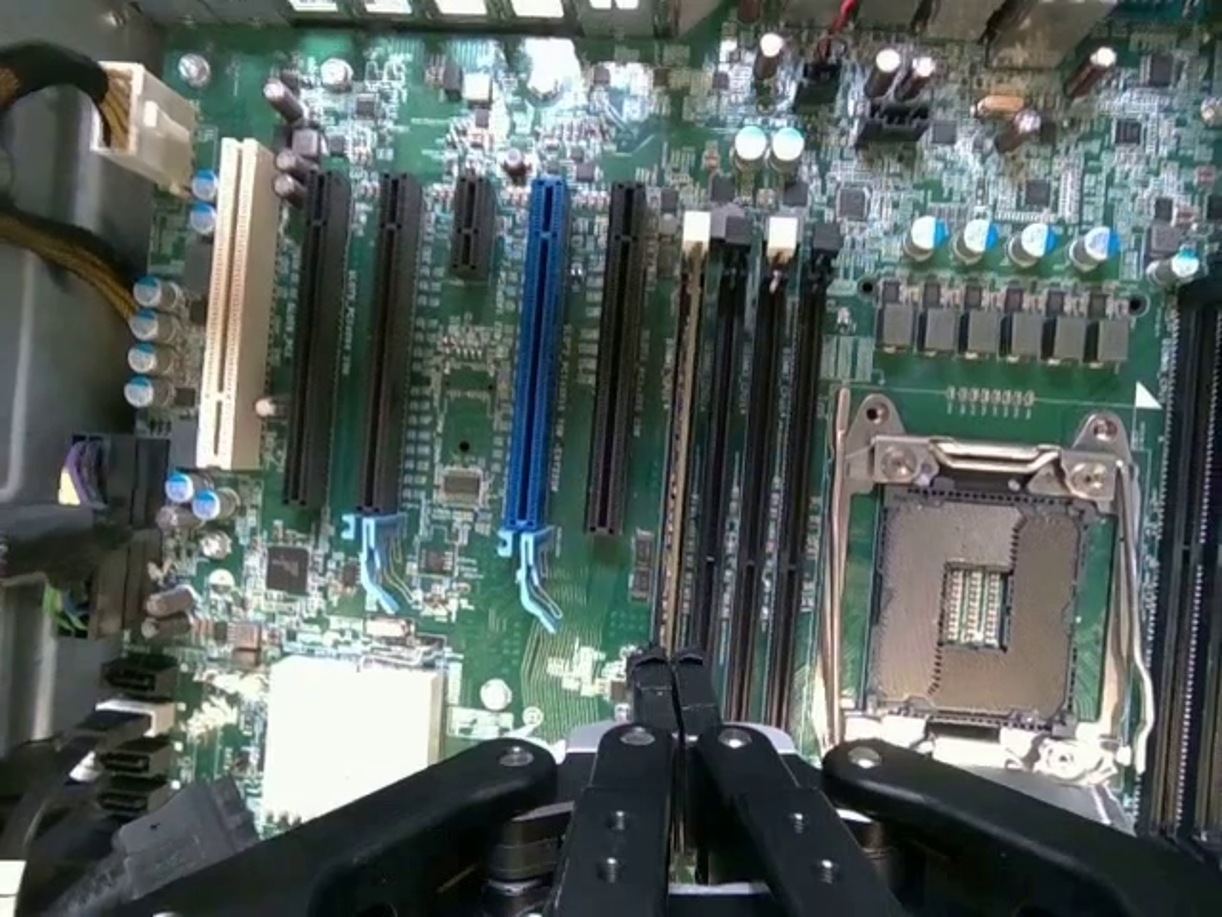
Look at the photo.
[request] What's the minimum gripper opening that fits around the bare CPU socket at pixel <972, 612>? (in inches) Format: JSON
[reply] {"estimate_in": 1.9}
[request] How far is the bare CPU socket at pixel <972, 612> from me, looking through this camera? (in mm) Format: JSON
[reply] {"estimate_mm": 188}
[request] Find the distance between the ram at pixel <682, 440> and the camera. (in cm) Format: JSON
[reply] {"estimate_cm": 19.3}
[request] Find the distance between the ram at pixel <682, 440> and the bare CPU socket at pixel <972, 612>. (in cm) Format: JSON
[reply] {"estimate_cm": 8.5}
